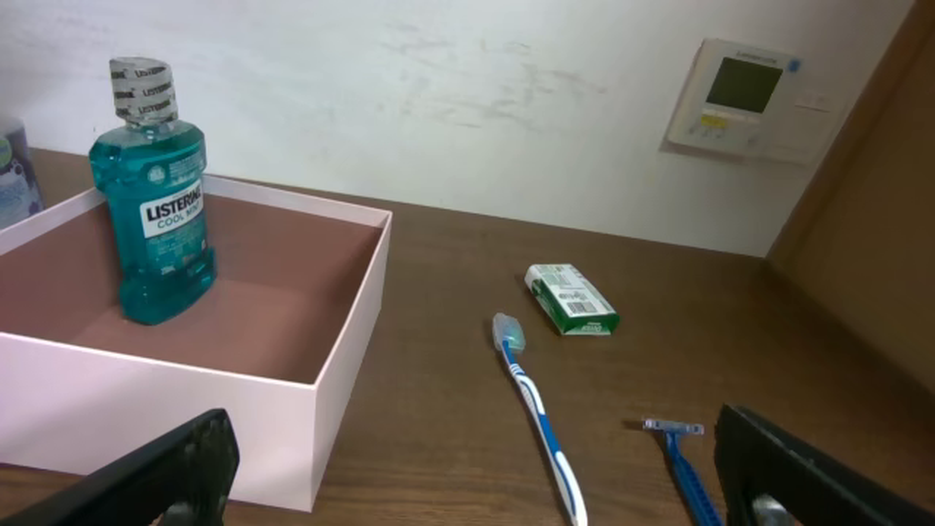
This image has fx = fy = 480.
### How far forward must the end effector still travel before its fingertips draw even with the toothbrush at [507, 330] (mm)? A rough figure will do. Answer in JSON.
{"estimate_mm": 264}

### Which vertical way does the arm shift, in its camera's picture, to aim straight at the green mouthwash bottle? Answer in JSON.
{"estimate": "up"}

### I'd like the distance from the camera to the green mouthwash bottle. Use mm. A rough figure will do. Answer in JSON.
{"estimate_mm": 285}

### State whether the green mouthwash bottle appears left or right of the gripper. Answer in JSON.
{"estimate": "left"}

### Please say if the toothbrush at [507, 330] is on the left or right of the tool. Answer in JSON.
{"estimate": "right"}

